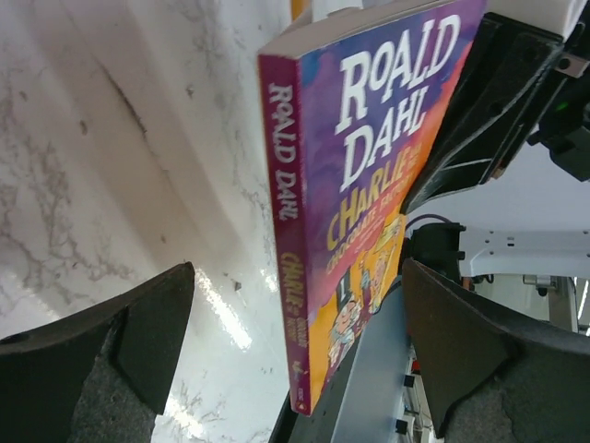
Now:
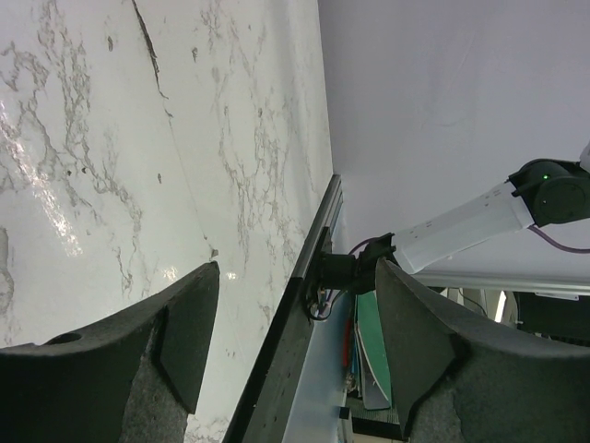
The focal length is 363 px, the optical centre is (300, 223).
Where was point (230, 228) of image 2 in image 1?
[256, 253]
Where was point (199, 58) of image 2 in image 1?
[196, 92]
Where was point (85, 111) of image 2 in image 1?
[65, 208]
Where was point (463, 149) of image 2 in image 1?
hidden
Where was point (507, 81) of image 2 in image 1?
out of view
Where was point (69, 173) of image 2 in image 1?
[58, 275]
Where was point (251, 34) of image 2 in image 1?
[262, 34]
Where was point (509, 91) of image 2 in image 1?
out of view
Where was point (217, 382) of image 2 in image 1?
[254, 401]
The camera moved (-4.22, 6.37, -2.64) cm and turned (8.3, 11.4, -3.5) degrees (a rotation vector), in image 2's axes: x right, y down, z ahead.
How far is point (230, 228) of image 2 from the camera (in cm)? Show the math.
Same point in image 1: (256, 253)
Lens distortion: small
Corrected for the turn = (256, 253) rotated by (-8.3, -11.4, 3.5) degrees = (174, 305)
Parallax in y = 305 − 228 = 77 px
Pixels from centre = 305 − 223 = 82 px
Depth = (focal length × move down − pixels from centre × move ahead) / parallax = (363 × 6.37 − 82 × (-2.64)) / 77 = (2312.31 − (-216.48)) / 77 = 2528.79 / 77 = 32.8 cm
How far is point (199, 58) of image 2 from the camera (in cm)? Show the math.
Same point in image 1: (196, 92)
Lens distortion: small
Corrected for the turn = (196, 92) rotated by (-8.3, -11.4, 3.5) degrees = (126, 133)
Parallax in y = 133 − 58 = 75 px
Pixels from centre = 133 − 223 = -90 px
Depth = (focal length × move down − pixels from centre × move ahead) / parallax = (363 × 6.37 − (-90) × (-2.64)) / 75 = (2312.31 − 237.6) / 75 = 2074.71 / 75 = 27.7 cm
